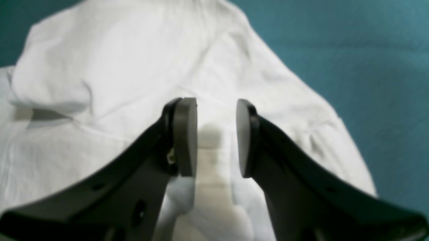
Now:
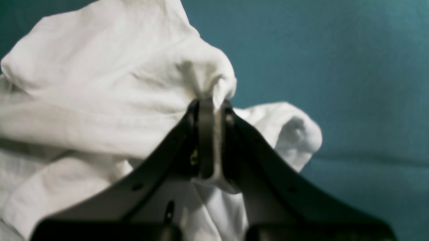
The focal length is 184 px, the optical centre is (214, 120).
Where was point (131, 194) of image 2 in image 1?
on the gripper
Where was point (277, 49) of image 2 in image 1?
out of view
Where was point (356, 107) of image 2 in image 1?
out of view
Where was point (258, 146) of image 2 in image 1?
on the gripper
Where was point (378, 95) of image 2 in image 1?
out of view
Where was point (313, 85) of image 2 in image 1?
out of view
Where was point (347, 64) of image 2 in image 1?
out of view
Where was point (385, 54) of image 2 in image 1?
out of view
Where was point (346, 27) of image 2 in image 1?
out of view
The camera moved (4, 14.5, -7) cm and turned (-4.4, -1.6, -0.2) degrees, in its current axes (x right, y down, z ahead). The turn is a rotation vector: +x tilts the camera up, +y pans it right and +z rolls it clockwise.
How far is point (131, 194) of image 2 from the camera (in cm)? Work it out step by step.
Same point in image 1: it moves with the camera, so can't triangulate
Estimated depth ≈ 5.4 cm
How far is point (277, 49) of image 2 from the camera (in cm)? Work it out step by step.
Same point in image 1: out of view, so can't triangulate
Estimated depth ≈ 18.0 cm
